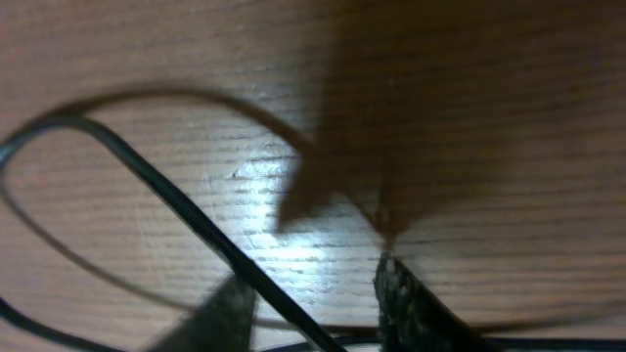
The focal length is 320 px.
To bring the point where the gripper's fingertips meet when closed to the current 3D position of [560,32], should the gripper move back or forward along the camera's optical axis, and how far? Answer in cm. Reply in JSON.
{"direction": "back", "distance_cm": 2.0}

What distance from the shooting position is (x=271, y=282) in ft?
0.384

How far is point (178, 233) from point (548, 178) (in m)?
0.120

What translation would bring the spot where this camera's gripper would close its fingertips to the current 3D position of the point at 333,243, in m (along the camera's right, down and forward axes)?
(0.008, -0.012, 0.012)

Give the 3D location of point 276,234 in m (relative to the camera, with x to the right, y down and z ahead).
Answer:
(-0.012, 0.020, 0.109)

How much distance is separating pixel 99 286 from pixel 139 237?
0.037 m

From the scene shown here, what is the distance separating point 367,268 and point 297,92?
6.3 cm

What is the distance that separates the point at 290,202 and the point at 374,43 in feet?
0.176

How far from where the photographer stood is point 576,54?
7.6cm

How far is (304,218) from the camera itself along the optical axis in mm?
105

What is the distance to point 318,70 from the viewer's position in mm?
87

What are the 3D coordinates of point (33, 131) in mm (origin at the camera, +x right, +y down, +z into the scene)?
(-96, -15, 109)

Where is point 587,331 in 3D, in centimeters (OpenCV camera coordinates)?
(9.2, 5.2, 10.5)

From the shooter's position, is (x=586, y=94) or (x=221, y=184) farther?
(x=221, y=184)

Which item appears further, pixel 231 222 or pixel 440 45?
pixel 231 222

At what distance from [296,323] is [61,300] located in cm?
10.8

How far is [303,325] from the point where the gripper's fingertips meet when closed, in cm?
3.5

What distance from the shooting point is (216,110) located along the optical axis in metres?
0.096

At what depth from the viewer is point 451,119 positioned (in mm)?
86

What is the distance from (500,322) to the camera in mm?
109

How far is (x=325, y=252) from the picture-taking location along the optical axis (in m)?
0.109

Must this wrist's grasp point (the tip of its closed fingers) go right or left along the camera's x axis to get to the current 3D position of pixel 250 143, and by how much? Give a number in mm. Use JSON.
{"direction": "left", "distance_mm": 18}

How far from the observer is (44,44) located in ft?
0.317

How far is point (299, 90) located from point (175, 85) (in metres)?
0.038

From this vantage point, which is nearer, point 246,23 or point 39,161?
point 246,23
